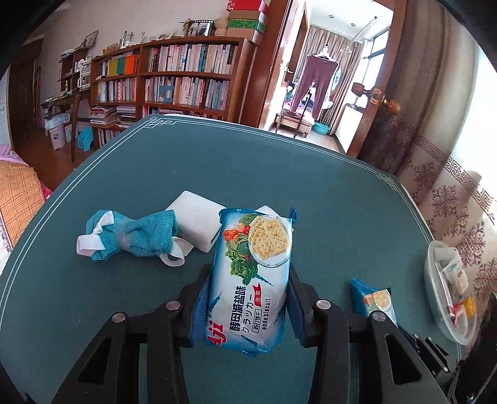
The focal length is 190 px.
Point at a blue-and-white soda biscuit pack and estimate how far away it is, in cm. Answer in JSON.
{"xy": [247, 291], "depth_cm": 9.5}
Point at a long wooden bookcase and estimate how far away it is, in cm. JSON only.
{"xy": [240, 66], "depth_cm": 88.1}
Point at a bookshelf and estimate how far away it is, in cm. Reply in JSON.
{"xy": [226, 101], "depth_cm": 100.9}
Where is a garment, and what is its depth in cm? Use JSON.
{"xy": [318, 72], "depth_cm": 177.5}
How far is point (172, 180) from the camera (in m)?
0.26
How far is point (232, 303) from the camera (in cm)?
9.3
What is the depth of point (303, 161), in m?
0.38
